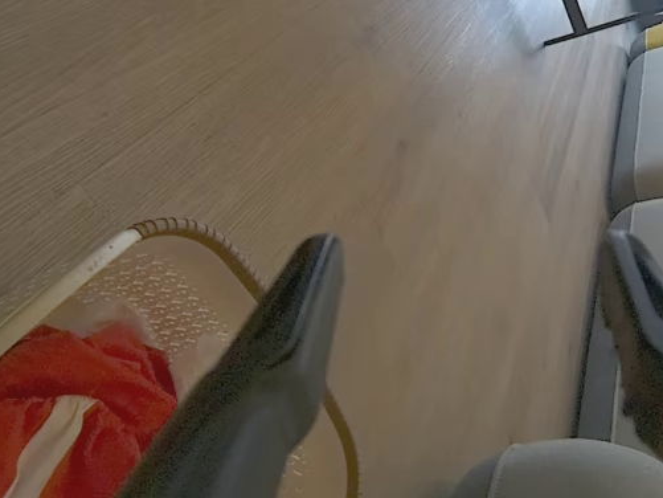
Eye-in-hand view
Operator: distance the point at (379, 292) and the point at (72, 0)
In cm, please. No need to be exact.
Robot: 49 cm
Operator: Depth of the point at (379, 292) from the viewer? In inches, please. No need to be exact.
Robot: 35 in
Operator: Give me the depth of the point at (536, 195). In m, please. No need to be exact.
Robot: 1.44 m
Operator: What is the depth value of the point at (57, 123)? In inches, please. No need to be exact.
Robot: 23 in
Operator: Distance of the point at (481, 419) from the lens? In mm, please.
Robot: 1061 mm
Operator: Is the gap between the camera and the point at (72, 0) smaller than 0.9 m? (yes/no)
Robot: Yes
